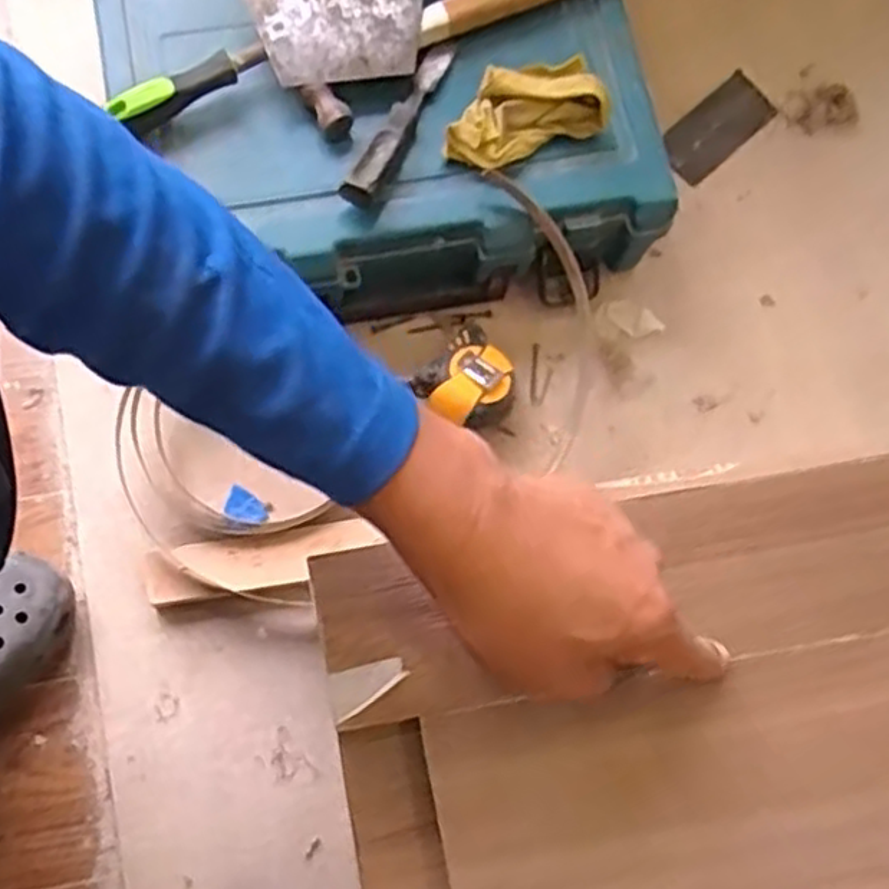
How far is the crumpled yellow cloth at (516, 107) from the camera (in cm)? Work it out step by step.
Endpoints: (443, 151), (607, 91)
Real size: about 12.9 cm
Apparent size = sqrt((607 - 443)^2 + (151 - 91)^2) = 175 px
Focal length: about 880 px
Depth = focal length * real size / apparent size = 880 * 12.9 / 175 = 64.9 cm
